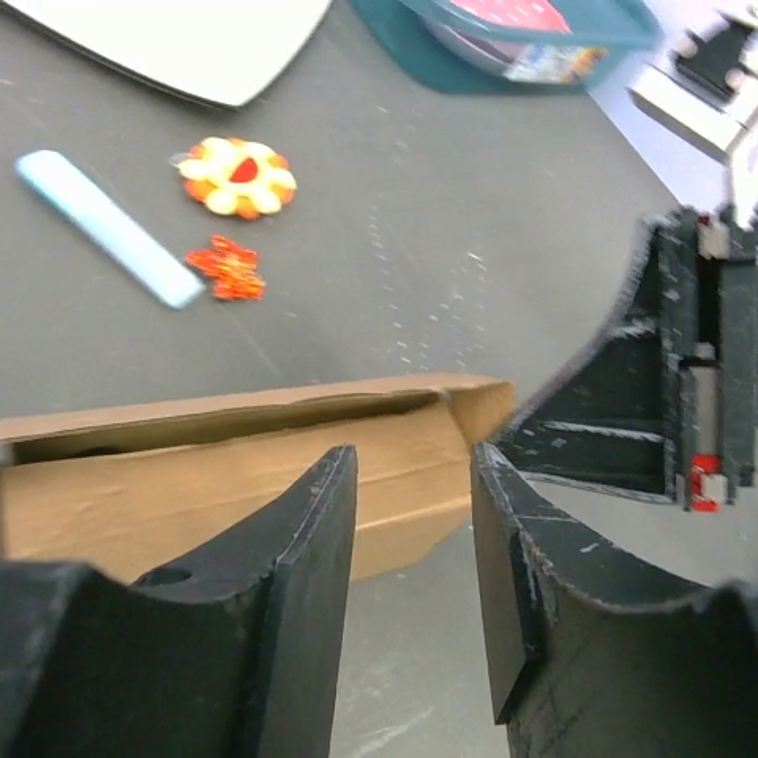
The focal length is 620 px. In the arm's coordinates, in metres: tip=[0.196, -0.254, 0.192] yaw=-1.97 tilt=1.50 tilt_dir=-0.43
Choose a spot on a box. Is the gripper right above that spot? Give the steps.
Box: pixel (112, 488)
Going straight down, the gripper lands at: (256, 628)
Gap right in the image ≈ -0.069 m
Gap up in the image ≈ 0.017 m
Image right, in the arm's axes = (cos(yaw), sin(yaw)) = (cos(-1.97), sin(-1.97)) = (-0.389, -0.921)
Image up, in the arm's axes = (-sin(yaw), cos(yaw)) = (0.921, -0.389)
Move = gap right × image right + gap up × image up = -0.069 × (-0.389, -0.921) + 0.017 × (0.921, -0.389) = (0.042, 0.057) m
Target = tip + move = (0.196, -0.254) + (0.042, 0.057) = (0.238, -0.197) m
Length of the move = √(0.042² + 0.057²) = 0.071 m
Lined up (within 0.02 m)? 0.071 ≥ 0.02, so no
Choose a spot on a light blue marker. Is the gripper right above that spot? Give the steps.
Light blue marker: pixel (54, 177)
Going straight down, the gripper lands at: (256, 628)
Gap right in the image ≈ -0.153 m
Gap up in the image ≈ 0.216 m
Image right, in the arm's axes = (cos(yaw), sin(yaw)) = (cos(-1.97), sin(-1.97)) = (-0.389, -0.921)
Image up, in the arm's axes = (-sin(yaw), cos(yaw)) = (0.921, -0.389)
Move = gap right × image right + gap up × image up = -0.153 × (-0.389, -0.921) + 0.216 × (0.921, -0.389) = (0.258, 0.057) m
Target = tip + move = (0.196, -0.254) + (0.258, 0.057) = (0.454, -0.197) m
Length of the move = √(0.258² + 0.057²) = 0.264 m
Lined up (within 0.02 m)? 0.264 ≥ 0.02, so no
